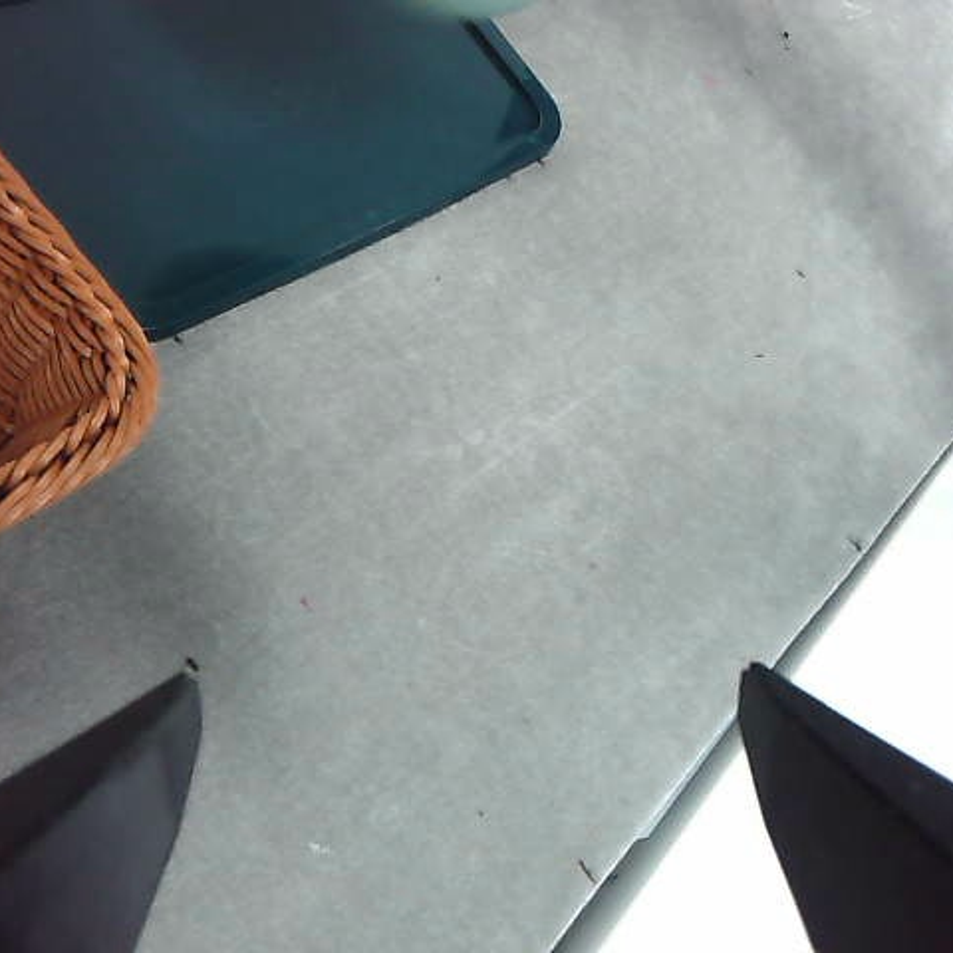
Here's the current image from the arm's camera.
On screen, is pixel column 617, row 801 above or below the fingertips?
below
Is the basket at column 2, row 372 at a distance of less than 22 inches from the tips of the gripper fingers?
yes
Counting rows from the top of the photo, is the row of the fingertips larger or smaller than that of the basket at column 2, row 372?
larger
